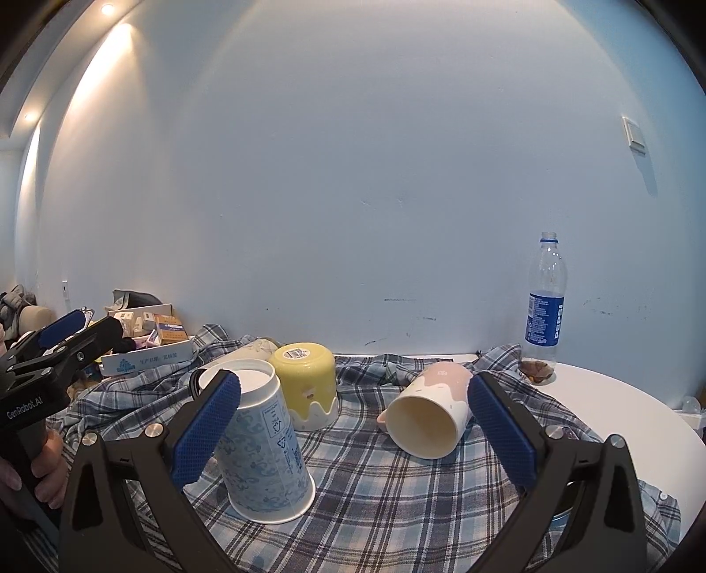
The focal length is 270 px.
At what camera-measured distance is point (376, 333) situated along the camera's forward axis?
52.0 centimetres

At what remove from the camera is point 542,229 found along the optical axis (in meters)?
0.425

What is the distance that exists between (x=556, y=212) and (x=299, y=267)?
0.533 m

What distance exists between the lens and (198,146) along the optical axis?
0.494 metres

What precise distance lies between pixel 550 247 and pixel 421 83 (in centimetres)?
38.7

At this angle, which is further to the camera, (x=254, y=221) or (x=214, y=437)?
(x=254, y=221)

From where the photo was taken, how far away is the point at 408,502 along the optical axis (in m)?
0.188

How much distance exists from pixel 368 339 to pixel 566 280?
37.6cm

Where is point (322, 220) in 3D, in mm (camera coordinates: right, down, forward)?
(-53, -138, 491)

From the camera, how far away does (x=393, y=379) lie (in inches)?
14.83

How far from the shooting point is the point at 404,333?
512 millimetres

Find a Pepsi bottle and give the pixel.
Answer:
[545, 303]

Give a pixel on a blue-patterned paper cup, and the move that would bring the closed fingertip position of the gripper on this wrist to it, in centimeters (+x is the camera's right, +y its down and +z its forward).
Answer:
[262,446], offset (-5.9, 6.3, 2.1)

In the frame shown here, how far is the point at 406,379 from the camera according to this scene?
358mm

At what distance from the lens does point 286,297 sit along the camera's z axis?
1.751 ft

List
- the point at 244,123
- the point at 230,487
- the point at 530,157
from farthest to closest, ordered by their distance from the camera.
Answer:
the point at 244,123 > the point at 530,157 > the point at 230,487

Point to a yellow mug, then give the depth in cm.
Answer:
(306, 384), 29.2 cm

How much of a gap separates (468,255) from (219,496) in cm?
51.7

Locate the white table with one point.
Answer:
(617, 396)

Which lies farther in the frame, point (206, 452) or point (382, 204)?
point (382, 204)

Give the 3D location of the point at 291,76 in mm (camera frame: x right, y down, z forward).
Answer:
(-128, -467, 431)
